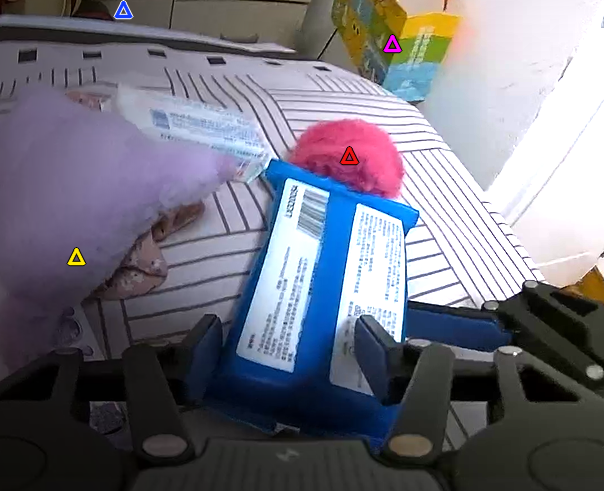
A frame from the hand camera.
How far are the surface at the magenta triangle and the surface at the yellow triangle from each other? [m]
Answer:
0.582 m
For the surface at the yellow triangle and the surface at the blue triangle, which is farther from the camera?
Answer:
The surface at the blue triangle
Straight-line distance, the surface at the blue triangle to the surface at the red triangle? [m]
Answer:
0.776 m
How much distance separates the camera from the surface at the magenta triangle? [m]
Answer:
0.568 m
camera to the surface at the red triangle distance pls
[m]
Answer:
0.209 m
